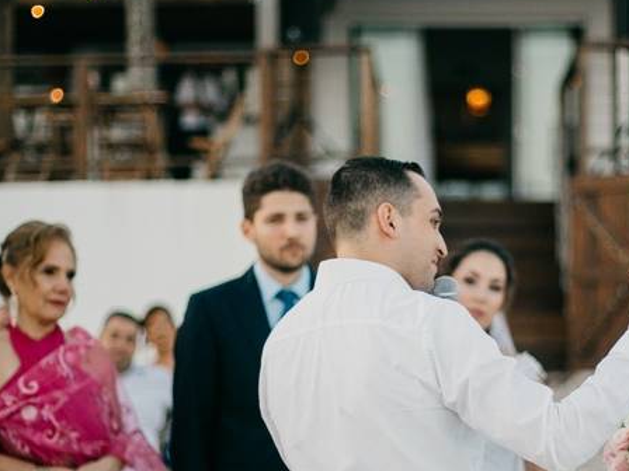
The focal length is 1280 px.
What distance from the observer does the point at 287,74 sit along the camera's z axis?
14172mm

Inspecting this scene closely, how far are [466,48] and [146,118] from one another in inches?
300

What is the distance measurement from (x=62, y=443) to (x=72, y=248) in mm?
645

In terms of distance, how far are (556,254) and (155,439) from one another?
6.09 m

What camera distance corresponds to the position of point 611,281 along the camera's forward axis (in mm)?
10940

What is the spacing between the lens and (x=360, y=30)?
15.2m

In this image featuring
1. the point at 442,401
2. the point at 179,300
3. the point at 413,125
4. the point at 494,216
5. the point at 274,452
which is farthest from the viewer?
the point at 413,125

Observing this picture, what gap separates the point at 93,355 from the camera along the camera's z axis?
4334 mm

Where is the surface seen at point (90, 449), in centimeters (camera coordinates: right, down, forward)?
(-72, 70, 421)

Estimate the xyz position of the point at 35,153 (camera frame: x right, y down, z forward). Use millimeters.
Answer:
(-2865, -841, 13604)

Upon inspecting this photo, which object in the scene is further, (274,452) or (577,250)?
(577,250)

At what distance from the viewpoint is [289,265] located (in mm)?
4119

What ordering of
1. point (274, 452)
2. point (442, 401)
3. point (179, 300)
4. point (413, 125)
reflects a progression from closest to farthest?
1. point (442, 401)
2. point (274, 452)
3. point (179, 300)
4. point (413, 125)

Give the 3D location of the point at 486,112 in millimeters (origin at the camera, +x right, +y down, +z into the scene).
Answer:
(3001, -2145, 22338)

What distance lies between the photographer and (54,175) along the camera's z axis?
42.6 ft

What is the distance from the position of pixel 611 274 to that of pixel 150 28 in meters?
4.96

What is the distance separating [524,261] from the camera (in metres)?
12.9

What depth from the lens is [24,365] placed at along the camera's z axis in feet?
13.8

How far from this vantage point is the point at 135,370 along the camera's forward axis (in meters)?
8.58

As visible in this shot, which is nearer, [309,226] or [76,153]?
[309,226]

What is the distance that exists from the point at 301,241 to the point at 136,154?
905 cm

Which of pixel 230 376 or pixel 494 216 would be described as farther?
pixel 494 216

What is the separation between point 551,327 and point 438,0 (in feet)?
15.7
